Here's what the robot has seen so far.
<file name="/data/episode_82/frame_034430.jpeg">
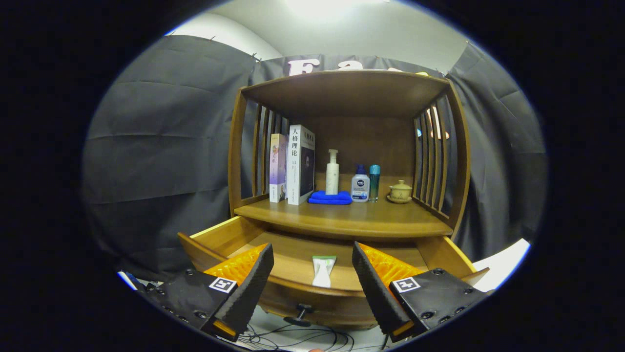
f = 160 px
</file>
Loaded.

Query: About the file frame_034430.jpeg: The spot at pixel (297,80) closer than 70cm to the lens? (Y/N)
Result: Y
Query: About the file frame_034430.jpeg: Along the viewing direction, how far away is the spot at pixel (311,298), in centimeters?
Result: 14.3cm
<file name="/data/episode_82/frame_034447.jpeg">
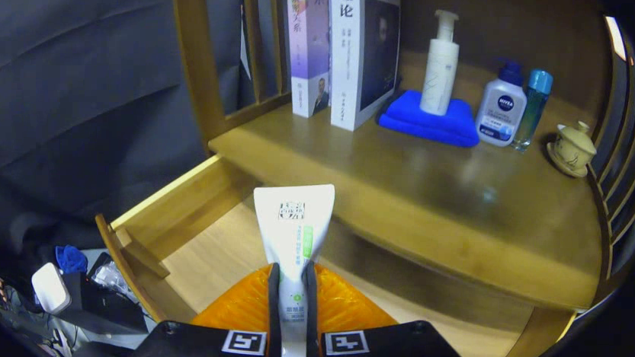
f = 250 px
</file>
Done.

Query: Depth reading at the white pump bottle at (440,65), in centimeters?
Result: 27.7cm
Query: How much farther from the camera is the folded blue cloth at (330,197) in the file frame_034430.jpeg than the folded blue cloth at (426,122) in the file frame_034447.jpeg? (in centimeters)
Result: 19.7cm
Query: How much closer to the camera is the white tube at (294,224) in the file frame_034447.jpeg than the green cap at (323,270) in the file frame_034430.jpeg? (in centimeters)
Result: 12.7cm
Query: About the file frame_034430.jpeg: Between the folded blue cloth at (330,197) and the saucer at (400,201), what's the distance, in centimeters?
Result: 23.3cm
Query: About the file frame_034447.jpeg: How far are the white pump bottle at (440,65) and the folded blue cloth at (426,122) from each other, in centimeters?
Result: 9.8cm
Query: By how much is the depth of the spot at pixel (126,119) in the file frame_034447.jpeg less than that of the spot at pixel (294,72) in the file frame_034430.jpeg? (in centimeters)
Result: 54.9cm
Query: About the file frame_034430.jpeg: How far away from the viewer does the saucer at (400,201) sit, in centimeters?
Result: 47.6cm
